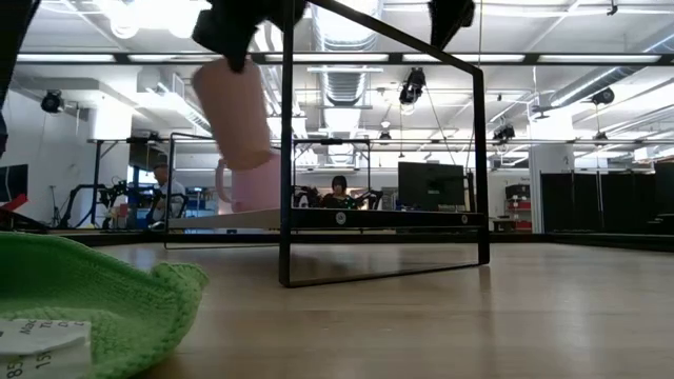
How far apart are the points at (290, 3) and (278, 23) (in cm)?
3.8
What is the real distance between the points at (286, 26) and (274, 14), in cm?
2.2
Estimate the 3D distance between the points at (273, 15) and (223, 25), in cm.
9.4
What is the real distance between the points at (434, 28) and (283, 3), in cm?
18.9
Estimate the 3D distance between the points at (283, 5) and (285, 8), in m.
0.005
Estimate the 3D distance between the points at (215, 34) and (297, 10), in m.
0.103
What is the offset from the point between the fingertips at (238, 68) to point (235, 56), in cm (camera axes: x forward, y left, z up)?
-0.7, 0.1, 1.1
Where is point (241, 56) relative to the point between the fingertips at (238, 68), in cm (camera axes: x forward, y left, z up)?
-0.4, -0.4, 1.2
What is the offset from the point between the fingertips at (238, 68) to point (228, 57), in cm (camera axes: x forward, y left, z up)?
0.0, 1.2, 1.3
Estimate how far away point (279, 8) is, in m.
0.419
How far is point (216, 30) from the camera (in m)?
0.377
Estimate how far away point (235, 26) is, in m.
0.366
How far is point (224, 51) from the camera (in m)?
0.376
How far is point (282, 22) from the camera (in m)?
0.438
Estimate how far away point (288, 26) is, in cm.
44.3
